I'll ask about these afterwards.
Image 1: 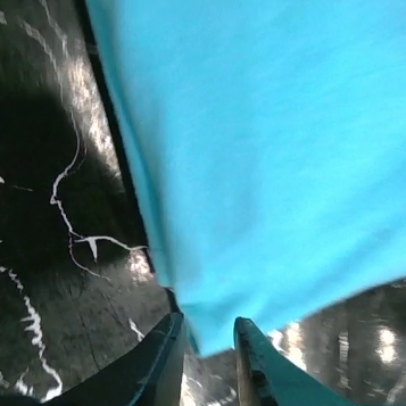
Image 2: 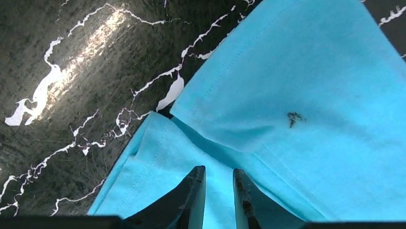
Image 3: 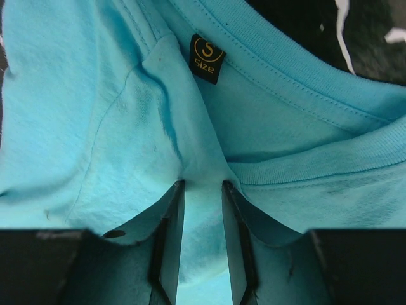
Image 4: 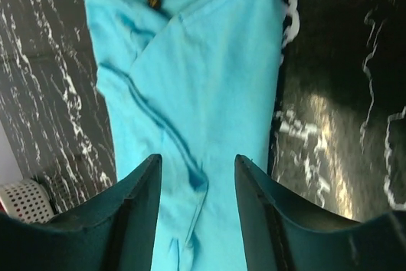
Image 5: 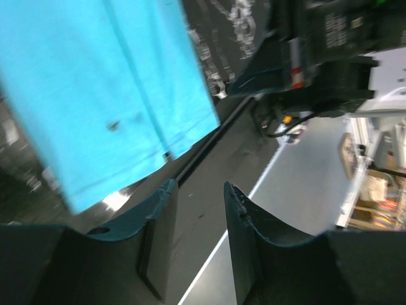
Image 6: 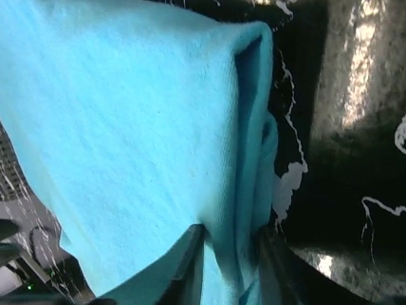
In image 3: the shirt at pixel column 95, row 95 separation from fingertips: 3.3 in
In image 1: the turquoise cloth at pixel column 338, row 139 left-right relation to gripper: Right
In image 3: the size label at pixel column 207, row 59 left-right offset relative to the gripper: 0.1 in right
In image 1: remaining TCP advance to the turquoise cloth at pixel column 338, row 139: 2.0 in
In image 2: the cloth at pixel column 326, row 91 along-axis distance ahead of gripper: 2.2 in
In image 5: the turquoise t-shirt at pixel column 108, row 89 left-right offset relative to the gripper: 3.9 in left
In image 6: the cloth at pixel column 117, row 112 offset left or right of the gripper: 1.8 in left
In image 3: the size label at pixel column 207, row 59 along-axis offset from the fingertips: 1.1 in
